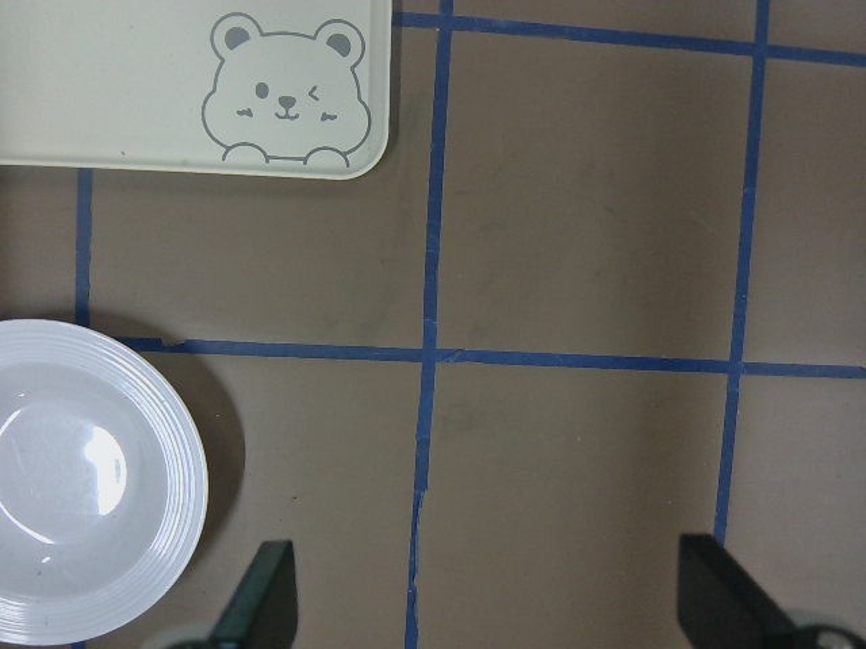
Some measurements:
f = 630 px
Input: If the gripper moves 54 cm in the direction it points, is it still short of the white round plate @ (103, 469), or not? True or false?
Output: false
Input: Give the horizontal offset in the image from the fingertips to the white round plate. Answer in cm.
Output: 24.8 to the left
